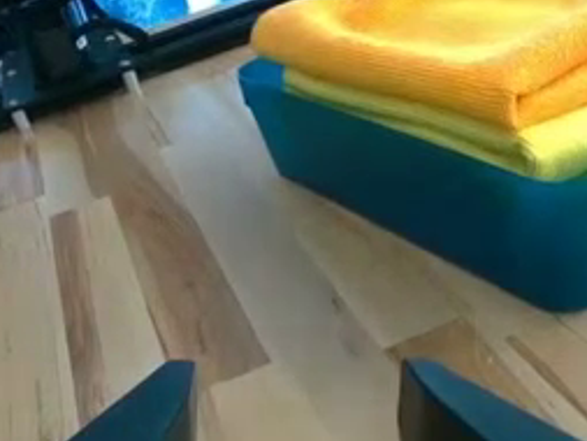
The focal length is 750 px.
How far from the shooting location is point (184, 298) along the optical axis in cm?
38.1

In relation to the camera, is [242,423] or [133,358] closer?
[242,423]

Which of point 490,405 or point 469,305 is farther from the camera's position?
point 469,305

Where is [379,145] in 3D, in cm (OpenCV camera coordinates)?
(3.9, -3.4, 35.5)

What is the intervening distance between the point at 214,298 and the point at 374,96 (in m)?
0.12

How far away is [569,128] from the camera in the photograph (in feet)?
0.96

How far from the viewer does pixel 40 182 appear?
55.3 cm

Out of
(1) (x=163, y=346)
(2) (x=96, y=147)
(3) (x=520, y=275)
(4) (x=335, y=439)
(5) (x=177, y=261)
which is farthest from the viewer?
(2) (x=96, y=147)

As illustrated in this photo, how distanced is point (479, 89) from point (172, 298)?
18.2 cm

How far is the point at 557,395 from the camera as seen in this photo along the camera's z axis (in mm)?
276

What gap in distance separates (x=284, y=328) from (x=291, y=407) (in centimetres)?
5.1

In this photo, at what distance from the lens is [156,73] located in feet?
2.34

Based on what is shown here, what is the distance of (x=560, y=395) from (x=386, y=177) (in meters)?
0.13

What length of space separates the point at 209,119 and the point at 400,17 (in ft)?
0.71

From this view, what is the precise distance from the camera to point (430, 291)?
13.51 inches

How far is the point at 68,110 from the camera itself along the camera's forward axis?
0.68 meters

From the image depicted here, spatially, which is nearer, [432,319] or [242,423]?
[242,423]

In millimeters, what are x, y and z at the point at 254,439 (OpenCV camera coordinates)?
(-16, 85, 287)

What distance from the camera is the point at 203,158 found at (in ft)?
1.71

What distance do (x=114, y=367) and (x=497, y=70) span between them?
21.0cm

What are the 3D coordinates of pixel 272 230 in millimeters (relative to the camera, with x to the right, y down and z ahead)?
(-12, 6, 420)

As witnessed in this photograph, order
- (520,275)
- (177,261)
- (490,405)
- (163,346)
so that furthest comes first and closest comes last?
(177,261), (163,346), (520,275), (490,405)

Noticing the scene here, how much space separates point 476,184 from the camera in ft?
1.01
